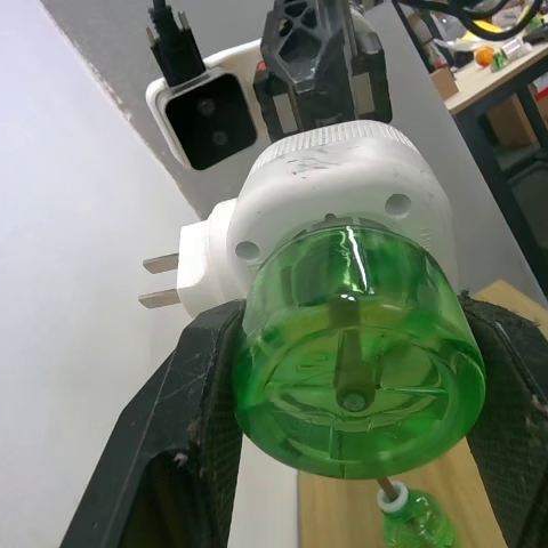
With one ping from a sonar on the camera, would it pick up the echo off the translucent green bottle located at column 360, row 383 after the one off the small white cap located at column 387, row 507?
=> no
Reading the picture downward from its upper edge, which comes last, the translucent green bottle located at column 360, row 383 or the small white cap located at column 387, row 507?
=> the small white cap
